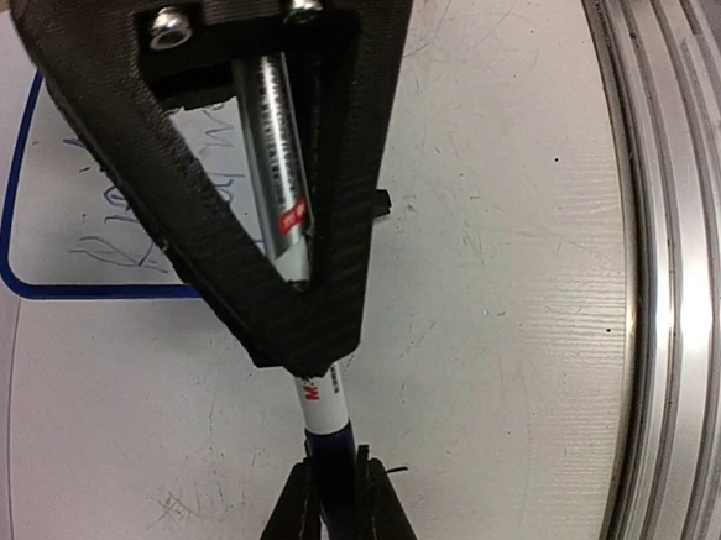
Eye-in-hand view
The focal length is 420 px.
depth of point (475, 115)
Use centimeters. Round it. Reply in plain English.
Roughly 29 cm.
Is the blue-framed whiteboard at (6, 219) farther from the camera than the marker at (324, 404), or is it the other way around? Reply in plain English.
The blue-framed whiteboard, by depth.
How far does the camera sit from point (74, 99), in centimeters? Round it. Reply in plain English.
Roughly 4 cm.
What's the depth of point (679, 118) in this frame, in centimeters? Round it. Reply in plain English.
22 cm, roughly.
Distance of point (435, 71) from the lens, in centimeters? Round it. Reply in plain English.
About 31 cm.
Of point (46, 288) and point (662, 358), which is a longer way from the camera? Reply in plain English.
Farther: point (662, 358)
